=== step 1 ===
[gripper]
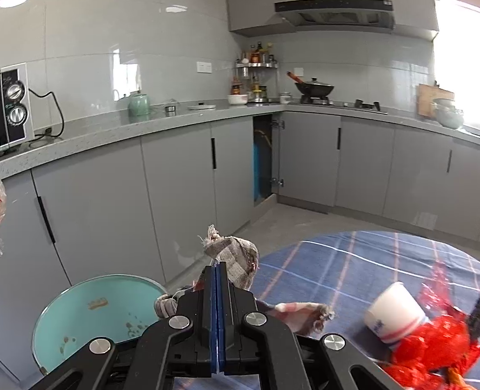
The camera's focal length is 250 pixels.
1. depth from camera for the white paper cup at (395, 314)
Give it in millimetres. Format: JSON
{"estimate_mm": 214}
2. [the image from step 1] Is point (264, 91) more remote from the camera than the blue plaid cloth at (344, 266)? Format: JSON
{"estimate": true}
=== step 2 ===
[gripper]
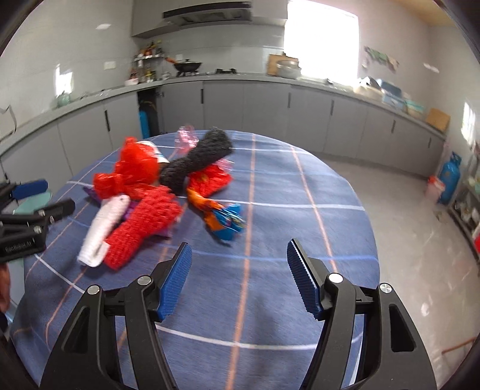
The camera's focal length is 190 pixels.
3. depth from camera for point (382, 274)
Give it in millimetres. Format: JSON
{"estimate_mm": 760}
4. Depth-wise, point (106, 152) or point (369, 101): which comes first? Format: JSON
{"estimate": "point (106, 152)"}
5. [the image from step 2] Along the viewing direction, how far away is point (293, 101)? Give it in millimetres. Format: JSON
{"estimate_mm": 1510}
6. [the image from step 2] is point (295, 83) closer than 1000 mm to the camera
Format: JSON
{"estimate": false}
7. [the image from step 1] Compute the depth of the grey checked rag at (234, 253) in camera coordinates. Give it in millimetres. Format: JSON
{"estimate_mm": 132}
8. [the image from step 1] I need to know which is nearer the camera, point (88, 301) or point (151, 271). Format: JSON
{"estimate": "point (88, 301)"}
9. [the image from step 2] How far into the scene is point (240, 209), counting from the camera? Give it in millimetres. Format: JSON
{"estimate_mm": 237}
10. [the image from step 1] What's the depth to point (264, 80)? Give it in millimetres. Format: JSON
{"estimate_mm": 2308}
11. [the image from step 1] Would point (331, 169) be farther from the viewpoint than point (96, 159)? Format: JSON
{"estimate": true}
